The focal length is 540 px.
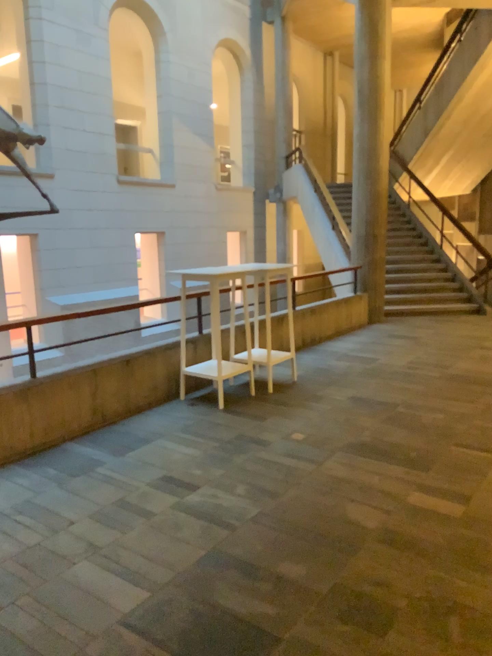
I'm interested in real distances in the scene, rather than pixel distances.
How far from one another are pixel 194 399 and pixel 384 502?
222cm

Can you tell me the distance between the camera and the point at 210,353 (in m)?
4.78

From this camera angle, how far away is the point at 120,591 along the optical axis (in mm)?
2285

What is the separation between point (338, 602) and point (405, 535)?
0.61 m

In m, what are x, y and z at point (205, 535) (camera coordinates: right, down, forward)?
(-0.20, 1.08, 2.69)

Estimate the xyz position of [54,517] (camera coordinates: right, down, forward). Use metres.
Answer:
(-1.03, 1.06, 2.89)

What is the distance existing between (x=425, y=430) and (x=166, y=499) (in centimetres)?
203

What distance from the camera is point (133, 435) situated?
4.04 m

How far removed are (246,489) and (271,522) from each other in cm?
39

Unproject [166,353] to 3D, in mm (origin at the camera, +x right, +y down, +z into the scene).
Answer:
(-704, 295, 4809)

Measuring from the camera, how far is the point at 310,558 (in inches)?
98.0

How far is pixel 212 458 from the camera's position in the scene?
11.8ft

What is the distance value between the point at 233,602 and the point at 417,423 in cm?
240

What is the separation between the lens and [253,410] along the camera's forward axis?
4512 millimetres

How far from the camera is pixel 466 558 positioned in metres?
2.46

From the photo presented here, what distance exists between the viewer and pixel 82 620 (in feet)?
6.98

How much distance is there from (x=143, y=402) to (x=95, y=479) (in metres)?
1.35

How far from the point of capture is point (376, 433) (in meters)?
3.97
